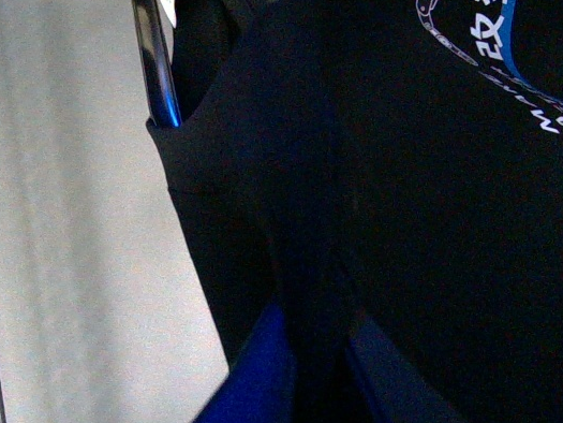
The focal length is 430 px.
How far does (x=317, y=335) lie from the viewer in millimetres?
74

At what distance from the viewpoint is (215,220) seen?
0.130 meters

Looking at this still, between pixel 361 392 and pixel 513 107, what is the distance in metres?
0.237

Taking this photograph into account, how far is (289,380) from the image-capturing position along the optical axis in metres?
0.067

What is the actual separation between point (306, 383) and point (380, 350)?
0.54 inches

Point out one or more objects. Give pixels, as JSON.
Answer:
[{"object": "clothes", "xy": [434, 259]}]

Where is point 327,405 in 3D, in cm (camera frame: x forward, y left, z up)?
(7.5, -0.8, -3.3)

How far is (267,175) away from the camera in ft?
0.268

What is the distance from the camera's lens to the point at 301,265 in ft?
0.258

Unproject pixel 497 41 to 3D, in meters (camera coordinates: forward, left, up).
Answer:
(0.293, -0.147, 0.116)

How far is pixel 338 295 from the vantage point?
79mm

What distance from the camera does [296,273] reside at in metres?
0.078

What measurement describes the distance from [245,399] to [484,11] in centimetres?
31.9

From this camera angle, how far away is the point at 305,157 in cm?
8.3
